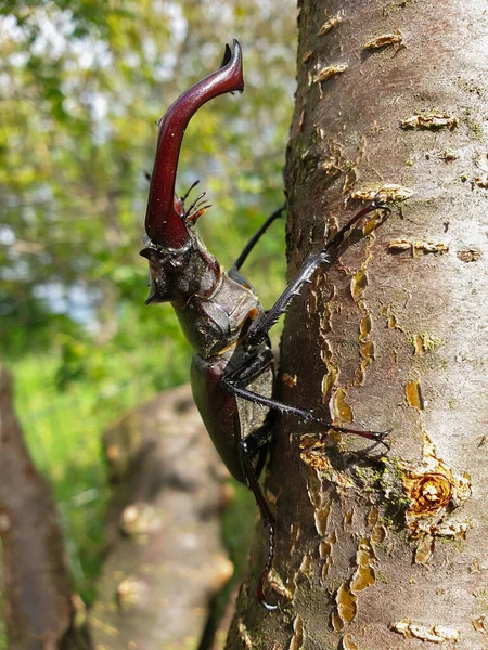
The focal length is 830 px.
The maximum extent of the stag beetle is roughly 8.1 centimeters.
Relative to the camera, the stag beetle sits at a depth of 13.2 centimeters.
